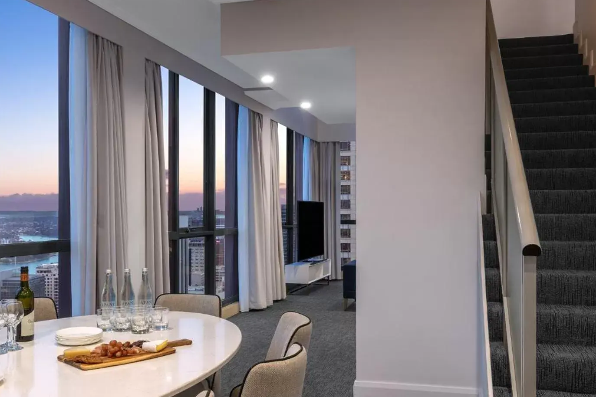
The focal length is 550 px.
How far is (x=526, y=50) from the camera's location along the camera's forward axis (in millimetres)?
5932

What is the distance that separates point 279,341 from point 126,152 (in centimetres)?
274

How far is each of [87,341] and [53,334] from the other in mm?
274

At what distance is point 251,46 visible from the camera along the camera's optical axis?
13.4ft

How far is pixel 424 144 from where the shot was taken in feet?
12.2

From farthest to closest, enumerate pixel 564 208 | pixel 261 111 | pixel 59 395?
pixel 261 111 > pixel 564 208 > pixel 59 395

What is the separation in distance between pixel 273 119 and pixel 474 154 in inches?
179

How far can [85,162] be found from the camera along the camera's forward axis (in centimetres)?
398

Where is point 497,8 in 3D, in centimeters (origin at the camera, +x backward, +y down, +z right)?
(-729, -244, 258)

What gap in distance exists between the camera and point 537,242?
172 centimetres

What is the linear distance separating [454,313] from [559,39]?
3949 millimetres

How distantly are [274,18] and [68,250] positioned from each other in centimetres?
225

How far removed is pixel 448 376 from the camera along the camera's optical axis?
3583 mm

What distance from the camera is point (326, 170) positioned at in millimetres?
10134

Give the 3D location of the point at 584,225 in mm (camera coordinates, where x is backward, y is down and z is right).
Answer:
(-3394, 168, 1765)

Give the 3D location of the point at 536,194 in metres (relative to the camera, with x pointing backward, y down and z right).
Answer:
(-3.63, -0.03, 1.57)

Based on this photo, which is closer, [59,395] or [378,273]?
[59,395]

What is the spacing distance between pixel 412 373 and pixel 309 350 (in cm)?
150

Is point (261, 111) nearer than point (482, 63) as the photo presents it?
No

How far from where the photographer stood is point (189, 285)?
5.93m

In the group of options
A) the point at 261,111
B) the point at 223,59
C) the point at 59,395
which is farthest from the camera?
the point at 261,111

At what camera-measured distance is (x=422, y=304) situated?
3.66 metres
